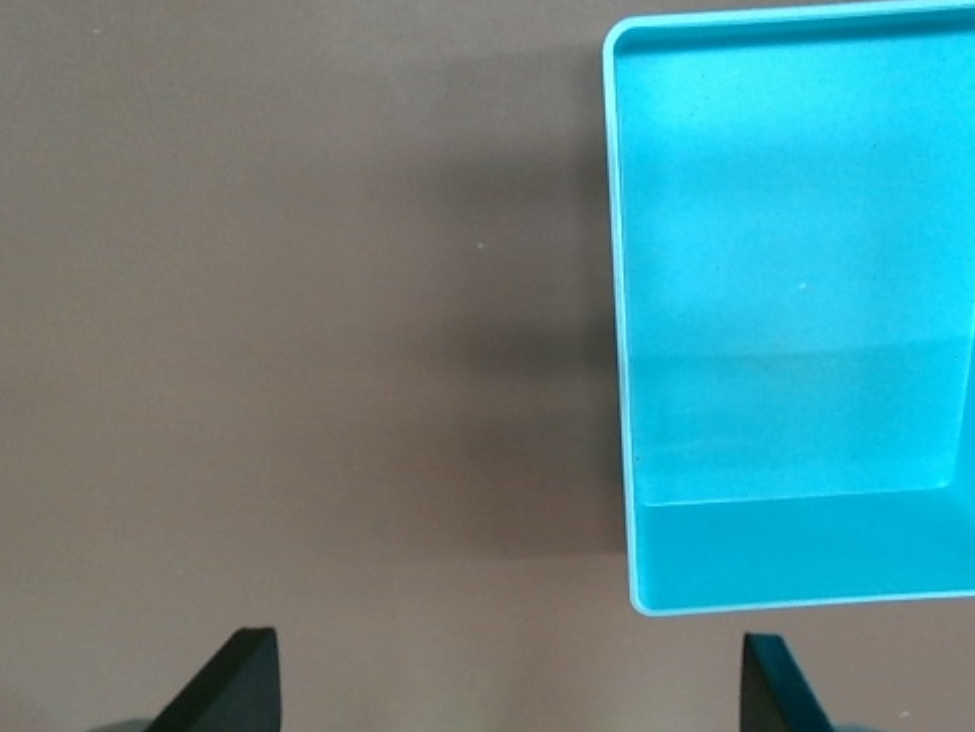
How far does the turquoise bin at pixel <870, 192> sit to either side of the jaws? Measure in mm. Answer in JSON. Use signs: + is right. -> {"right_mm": 190}
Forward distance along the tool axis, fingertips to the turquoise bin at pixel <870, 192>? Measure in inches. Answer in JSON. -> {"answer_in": 12.2}
